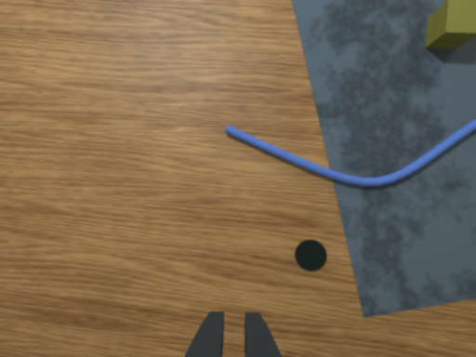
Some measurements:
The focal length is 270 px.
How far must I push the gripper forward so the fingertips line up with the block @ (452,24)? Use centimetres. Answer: 10.5
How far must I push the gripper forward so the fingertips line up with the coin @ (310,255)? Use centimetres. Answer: 9.2
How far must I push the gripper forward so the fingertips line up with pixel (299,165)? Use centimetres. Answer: 10.7
